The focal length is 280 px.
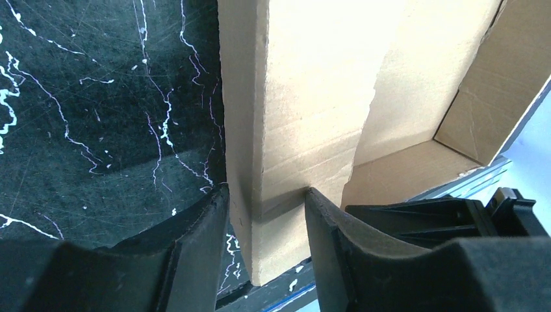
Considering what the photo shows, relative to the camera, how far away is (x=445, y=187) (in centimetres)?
46.4

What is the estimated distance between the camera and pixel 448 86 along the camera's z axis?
27.2 cm

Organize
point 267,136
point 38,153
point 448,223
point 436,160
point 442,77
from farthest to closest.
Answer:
point 436,160 > point 442,77 > point 448,223 > point 38,153 > point 267,136

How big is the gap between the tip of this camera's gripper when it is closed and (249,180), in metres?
0.029

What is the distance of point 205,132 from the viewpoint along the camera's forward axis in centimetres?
16.7

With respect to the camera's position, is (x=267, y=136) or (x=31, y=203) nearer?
(x=267, y=136)

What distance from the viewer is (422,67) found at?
9.08 inches

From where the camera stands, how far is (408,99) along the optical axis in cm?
24.6

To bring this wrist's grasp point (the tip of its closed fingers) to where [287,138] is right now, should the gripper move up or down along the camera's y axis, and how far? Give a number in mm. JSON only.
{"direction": "up", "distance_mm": 26}

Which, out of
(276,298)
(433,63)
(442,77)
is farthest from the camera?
(276,298)

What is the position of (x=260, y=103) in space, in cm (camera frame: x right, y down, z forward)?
(-0.3, -1.9, 9.7)

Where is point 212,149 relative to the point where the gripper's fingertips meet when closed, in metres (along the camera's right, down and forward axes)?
(-0.034, -0.024, 0.027)

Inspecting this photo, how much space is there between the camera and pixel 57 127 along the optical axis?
0.125 meters

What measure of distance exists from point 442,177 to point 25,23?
1.012 ft

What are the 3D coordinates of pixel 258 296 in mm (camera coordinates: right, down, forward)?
(-15, 166, 338)

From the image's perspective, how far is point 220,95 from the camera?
0.516 ft

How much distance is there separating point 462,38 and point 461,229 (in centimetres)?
16.8

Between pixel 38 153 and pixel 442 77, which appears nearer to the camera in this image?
pixel 38 153

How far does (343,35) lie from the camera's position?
0.100m

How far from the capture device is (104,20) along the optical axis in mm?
112

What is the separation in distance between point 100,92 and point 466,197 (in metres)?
0.647

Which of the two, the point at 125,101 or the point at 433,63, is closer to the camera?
the point at 125,101

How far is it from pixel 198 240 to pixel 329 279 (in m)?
0.043

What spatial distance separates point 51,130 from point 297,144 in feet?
0.362

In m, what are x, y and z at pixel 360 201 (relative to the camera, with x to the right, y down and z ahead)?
(0.074, 0.035, 0.230)

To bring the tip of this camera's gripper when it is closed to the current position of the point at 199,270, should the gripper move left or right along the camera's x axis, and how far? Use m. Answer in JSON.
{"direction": "left", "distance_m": 0.020}
